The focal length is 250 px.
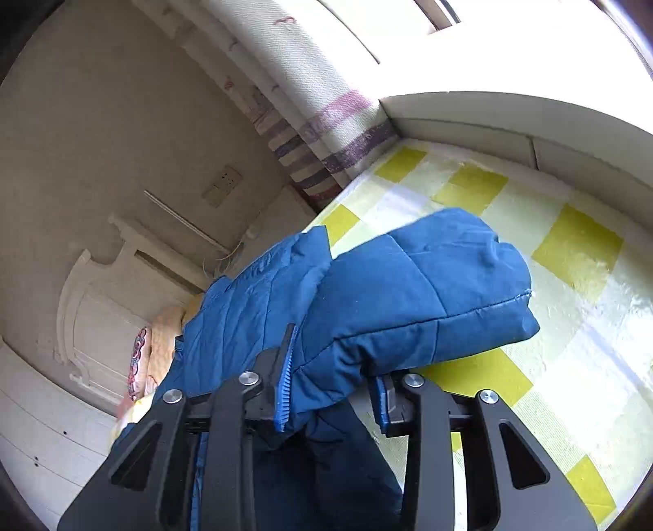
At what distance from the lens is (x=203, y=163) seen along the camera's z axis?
81.0 centimetres

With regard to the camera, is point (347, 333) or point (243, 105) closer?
point (347, 333)

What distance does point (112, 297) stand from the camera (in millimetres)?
878

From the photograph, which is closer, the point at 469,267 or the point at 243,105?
the point at 469,267

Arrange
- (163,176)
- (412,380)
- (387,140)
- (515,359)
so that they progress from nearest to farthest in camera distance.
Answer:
(412,380) → (515,359) → (387,140) → (163,176)

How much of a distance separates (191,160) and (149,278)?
539 mm

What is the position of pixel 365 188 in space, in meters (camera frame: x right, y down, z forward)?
(0.044, -0.099, 0.289)

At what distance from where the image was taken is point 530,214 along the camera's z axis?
131 millimetres

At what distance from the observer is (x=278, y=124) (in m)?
0.572

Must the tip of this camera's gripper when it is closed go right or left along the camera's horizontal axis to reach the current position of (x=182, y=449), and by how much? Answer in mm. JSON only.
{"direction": "left", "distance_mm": 44}

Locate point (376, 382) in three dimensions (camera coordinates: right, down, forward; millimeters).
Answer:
(17, 40, 83)

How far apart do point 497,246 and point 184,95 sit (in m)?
1.028

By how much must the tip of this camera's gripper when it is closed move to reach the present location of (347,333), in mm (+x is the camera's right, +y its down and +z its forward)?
(6, -15, -45)

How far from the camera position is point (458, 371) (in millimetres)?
120

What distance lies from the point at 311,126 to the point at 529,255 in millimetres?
286

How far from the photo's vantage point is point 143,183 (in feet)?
2.474

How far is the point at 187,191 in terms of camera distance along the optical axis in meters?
0.842

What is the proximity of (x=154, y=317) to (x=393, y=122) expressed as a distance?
125.8 centimetres

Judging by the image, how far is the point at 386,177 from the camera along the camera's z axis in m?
0.272

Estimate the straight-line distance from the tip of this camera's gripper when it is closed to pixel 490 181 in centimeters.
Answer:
17.7

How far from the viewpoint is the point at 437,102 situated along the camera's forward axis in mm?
180

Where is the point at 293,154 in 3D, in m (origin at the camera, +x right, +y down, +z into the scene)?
(-0.095, -0.317, 0.628)

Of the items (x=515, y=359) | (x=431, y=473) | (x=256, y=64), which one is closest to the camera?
(x=431, y=473)

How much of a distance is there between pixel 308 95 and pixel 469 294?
0.272 meters

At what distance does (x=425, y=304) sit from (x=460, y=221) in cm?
5.2

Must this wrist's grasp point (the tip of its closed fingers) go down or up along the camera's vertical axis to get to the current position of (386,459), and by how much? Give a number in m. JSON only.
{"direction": "down", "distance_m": 0.073}

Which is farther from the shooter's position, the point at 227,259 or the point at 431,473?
the point at 227,259
